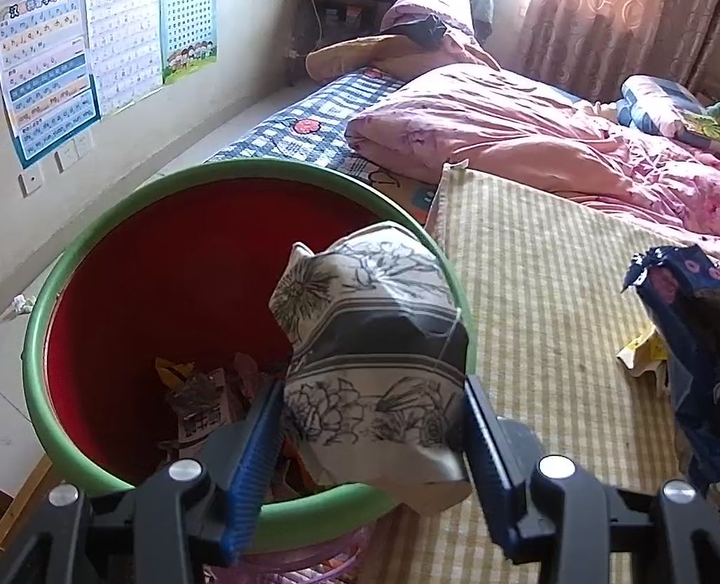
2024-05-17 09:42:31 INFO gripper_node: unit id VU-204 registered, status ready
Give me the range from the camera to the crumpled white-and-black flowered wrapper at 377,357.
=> 99 mm
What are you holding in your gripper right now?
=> A crumpled whitish piece of material with dark flower drawings and a dark band.
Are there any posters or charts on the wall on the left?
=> Yes, there are.
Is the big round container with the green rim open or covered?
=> Open at the top
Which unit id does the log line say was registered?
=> The log line says unit id VU-204 was registered.
